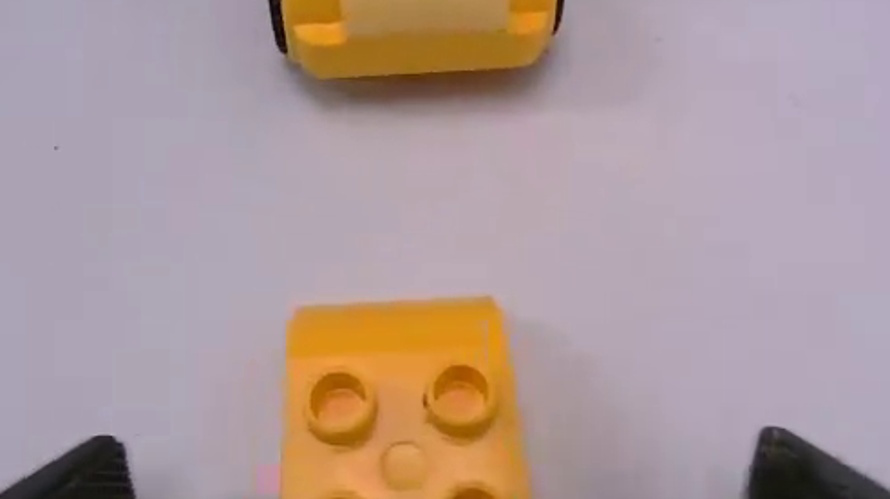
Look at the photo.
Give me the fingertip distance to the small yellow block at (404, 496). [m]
0.010 m.
